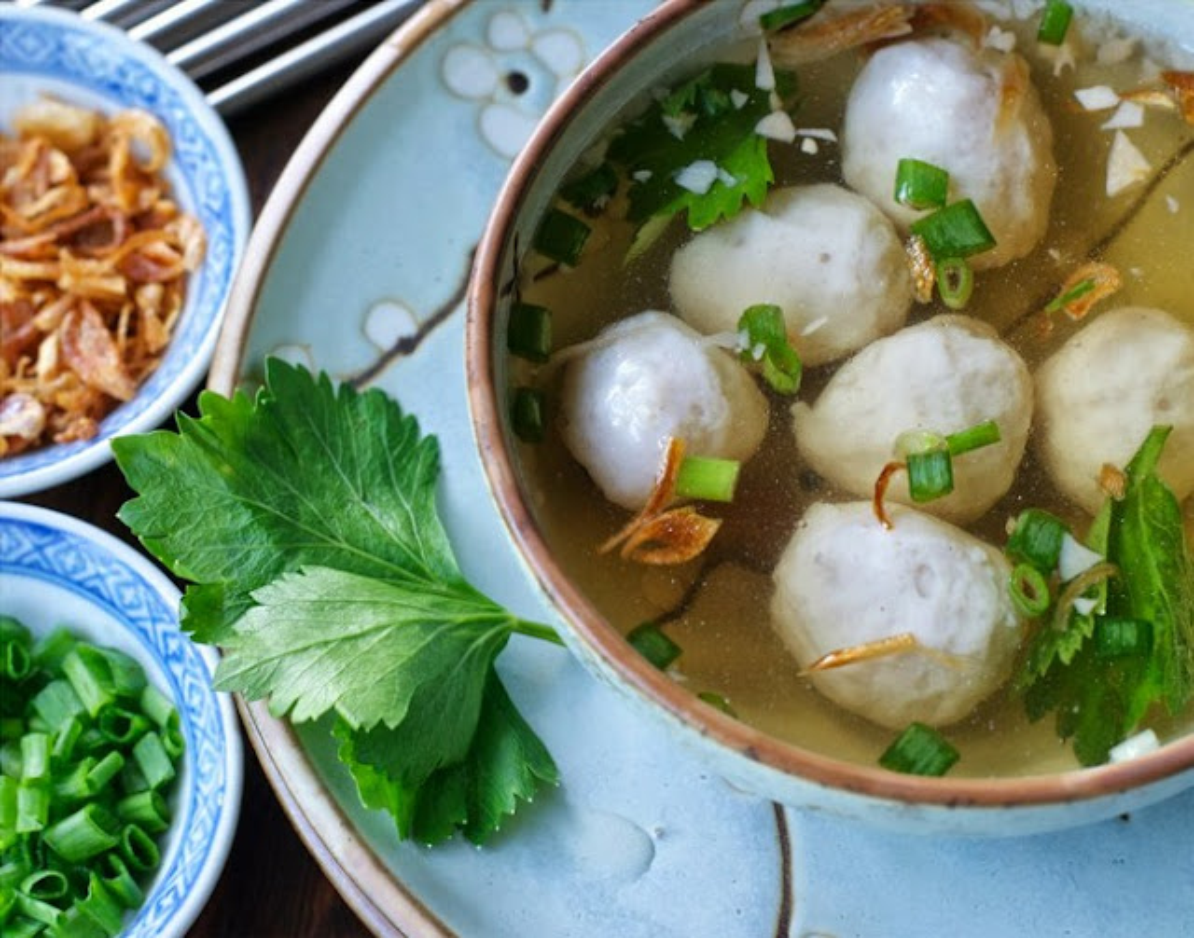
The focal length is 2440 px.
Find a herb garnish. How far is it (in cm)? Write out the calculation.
Position in the image: (340, 592)
Endpoints: (202, 394), (504, 815)
Size in the image = sqrt((504 - 202)**2 + (815 - 394)**2) = 518 px
Real size ~ 7.5 cm
Distance from the camera = focal length * real size / size in the image = 2440 * 7.5 / 518 = 35.3 cm
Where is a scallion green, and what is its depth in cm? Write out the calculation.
Position in the image: (920, 752)
Endpoints: (879, 758), (957, 752)
Size in the image = sqrt((957 - 879)**2 + (758 - 752)**2) = 78 px
Real size ~ 1.1 cm
Distance from the camera = focal length * real size / size in the image = 2440 * 1.1 / 78 = 34.4 cm
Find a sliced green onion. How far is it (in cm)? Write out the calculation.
Position in the image: (771, 347)
Endpoints: (750, 306), (791, 392)
Size in the image = sqrt((791 - 750)**2 + (392 - 306)**2) = 95 px
Real size ~ 1.4 cm
Distance from the camera = focal length * real size / size in the image = 2440 * 1.4 / 95 = 36.0 cm
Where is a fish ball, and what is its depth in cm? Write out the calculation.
Position in the image: (890, 603)
Endpoints: (784, 551), (1008, 674)
Size in the image = sqrt((1008 - 784)**2 + (674 - 551)**2) = 256 px
Real size ~ 3.5 cm
Distance from the camera = focal length * real size / size in the image = 2440 * 3.5 / 256 = 33.4 cm
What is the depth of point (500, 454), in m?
0.32
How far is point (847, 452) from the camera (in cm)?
35.0
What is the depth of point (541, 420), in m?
0.35
